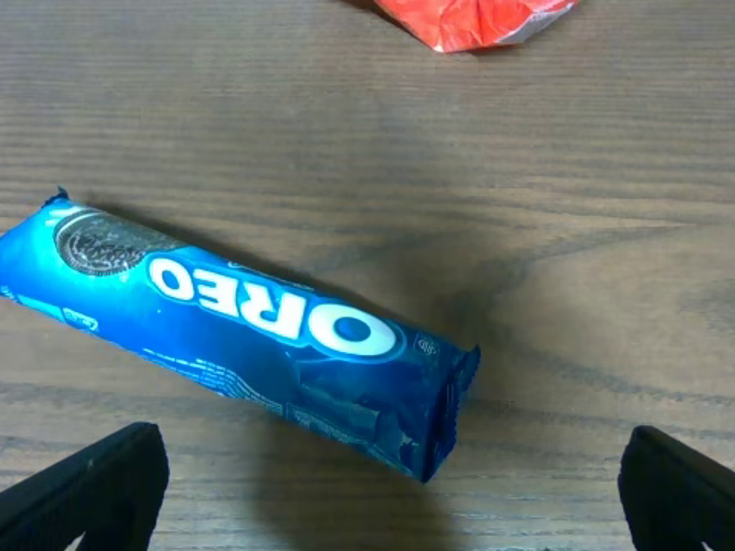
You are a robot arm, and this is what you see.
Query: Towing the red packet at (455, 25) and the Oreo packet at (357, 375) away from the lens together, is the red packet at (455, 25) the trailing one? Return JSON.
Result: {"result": "no"}
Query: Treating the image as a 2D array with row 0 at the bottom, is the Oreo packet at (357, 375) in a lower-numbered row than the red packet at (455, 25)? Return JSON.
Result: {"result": "yes"}
